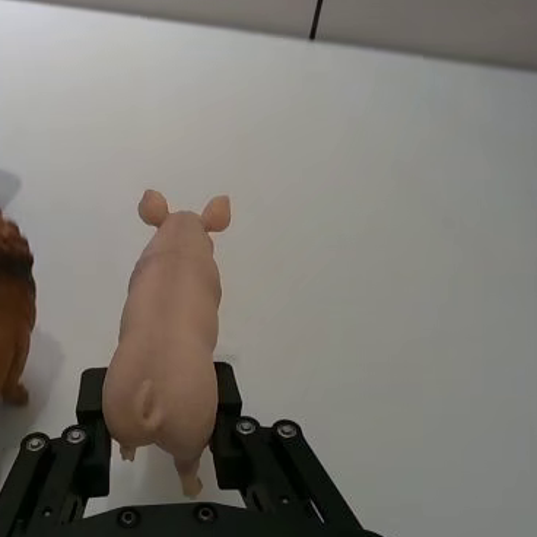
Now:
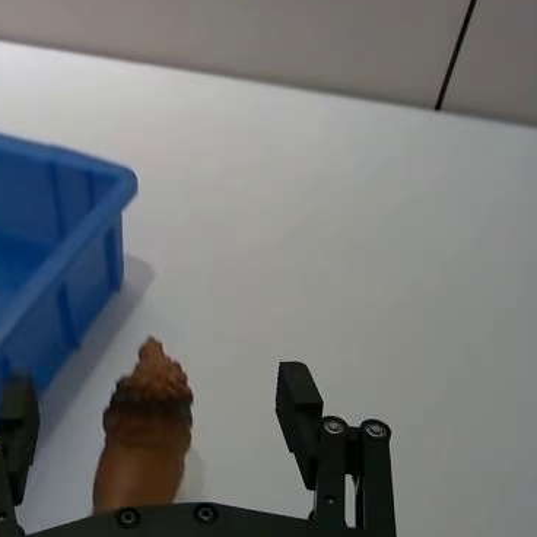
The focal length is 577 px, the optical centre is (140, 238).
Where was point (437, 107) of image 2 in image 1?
[311, 36]
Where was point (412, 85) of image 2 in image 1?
[285, 17]
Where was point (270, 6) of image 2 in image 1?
out of view
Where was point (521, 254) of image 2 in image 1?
[382, 156]
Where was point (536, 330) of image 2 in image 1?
[393, 217]
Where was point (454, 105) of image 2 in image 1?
[328, 35]
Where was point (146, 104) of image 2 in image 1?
[22, 35]
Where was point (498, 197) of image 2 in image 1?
[362, 110]
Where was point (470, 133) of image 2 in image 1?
[339, 57]
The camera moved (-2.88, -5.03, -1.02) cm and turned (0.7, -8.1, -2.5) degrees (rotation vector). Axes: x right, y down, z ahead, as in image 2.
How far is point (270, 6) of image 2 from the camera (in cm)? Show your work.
Match in image 1: out of view, so can't triangulate
Estimated depth ≈ 50.0 cm
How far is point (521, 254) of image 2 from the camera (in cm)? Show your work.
Match in image 1: (382, 156)
Lens distortion: small
With the camera's turn undone = (382, 156) rotated by (-0.7, 8.1, 2.5) degrees = (488, 171)
Shift in y = 171 - 254 = -83 px
Pixels from centre = 171 - 238 = -67 px
Depth = (focal length × move down - pixels from centre × move ahead) / shift = (577 × (-5.03) - (-67) × (-1.02)) / (-83) = (-2902.31 - 68.34) / (-83) = -2970.65 / (-83) = 35.8 cm
